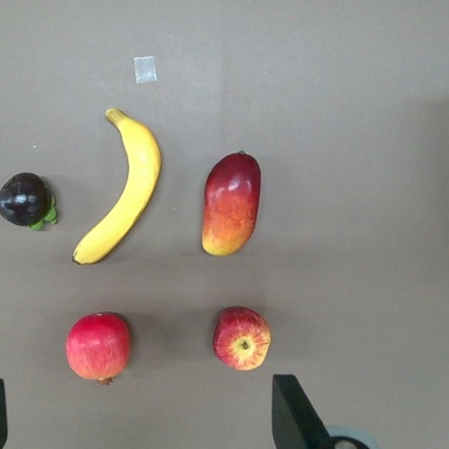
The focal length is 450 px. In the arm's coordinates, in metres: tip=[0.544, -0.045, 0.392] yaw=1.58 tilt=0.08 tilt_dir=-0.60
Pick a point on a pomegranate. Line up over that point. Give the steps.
Pomegranate: at (98, 344)
Where the gripper would land: (177, 217)
Error right in the picture ≈ -0.090 m
Error up in the picture ≈ -0.137 m
Picture right, in the arm's axes = (cos(yaw), sin(yaw)) = (cos(1.58), sin(1.58)) = (-0.009, 1.000)
Picture up, in the arm's axes = (-sin(yaw), cos(yaw)) = (-1.000, -0.009)
Move = error right × picture right + error up × picture up = -0.090 × (-0.009, 1.000) + (-0.137) × (-1.000, -0.009) = (0.138, -0.089) m
Target = tip + move = (0.544, -0.045) + (0.138, -0.089) = (0.682, -0.134) m
Length of the move = √(0.138² + (-0.089)²) = 0.164 m
Lined up to begin with (within 0.02 m)? 0.164 ≥ 0.02, so no
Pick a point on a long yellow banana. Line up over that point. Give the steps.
Long yellow banana: at (141, 149)
Where the gripper would land: (177, 217)
Error right in the picture ≈ -0.038 m
Error up in the picture ≈ 0.083 m
Picture right, in the arm's axes = (cos(yaw), sin(yaw)) = (cos(1.58), sin(1.58)) = (-0.009, 1.000)
Picture up, in the arm's axes = (-sin(yaw), cos(yaw)) = (-1.000, -0.009)
Move = error right × picture right + error up × picture up = -0.038 × (-0.009, 1.000) + 0.083 × (-1.000, -0.009) = (-0.083, -0.039) m
Target = tip + move = (0.544, -0.045) + (-0.083, -0.039) = (0.461, -0.084) m
Length of the move = √((-0.083)² + (-0.039)²) = 0.092 m
Lined up to begin with (within 0.02 m)? 0.092 ≥ 0.02, so no
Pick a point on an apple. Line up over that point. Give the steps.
Apple: at (243, 330)
Where the gripper would land: (177, 217)
Error right in the picture ≈ 0.076 m
Error up in the picture ≈ -0.124 m
Picture right, in the arm's axes = (cos(yaw), sin(yaw)) = (cos(1.58), sin(1.58)) = (-0.009, 1.000)
Picture up, in the arm's axes = (-sin(yaw), cos(yaw)) = (-1.000, -0.009)
Move = error right × picture right + error up × picture up = 0.076 × (-0.009, 1.000) + (-0.124) × (-1.000, -0.009) = (0.123, 0.077) m
Target = tip + move = (0.544, -0.045) + (0.123, 0.077) = (0.667, 0.032) m
Length of the move = √(0.123² + 0.077²) = 0.145 m
Lined up to begin with (within 0.02 m)? 0.145 ≥ 0.02, so no
